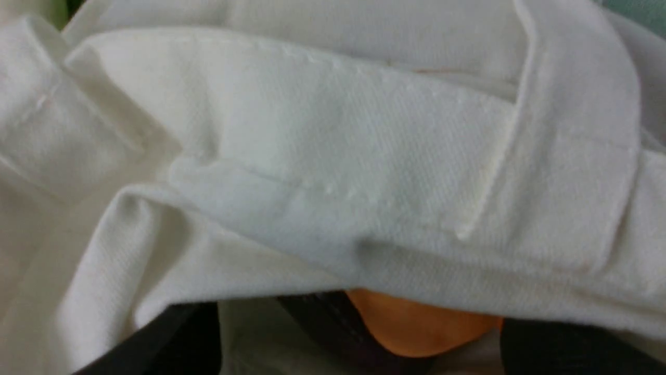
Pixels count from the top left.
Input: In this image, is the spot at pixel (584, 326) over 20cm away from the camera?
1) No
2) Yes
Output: 1) No
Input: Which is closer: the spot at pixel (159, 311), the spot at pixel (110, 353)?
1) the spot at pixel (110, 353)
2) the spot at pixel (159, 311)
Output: 1) the spot at pixel (110, 353)
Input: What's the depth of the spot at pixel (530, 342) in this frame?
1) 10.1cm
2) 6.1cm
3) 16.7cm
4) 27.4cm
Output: 1) 10.1cm
